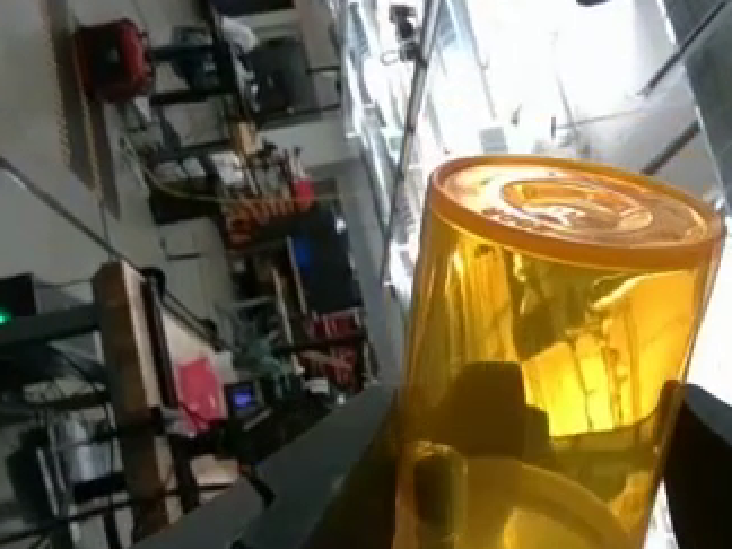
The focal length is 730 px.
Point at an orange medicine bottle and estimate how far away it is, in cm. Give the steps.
Location: (550, 380)
Edges: (395, 405), (665, 450)
Apparent size = √((665 - 395)² + (450 - 405)²) = 274 px
Real size ≈ 3.6 cm
Distance from the camera = focal length × real size / apparent size = 730 × 3.6 / 274 = 9.6 cm
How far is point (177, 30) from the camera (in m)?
5.54
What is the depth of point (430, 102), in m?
5.45
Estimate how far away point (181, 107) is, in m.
5.42
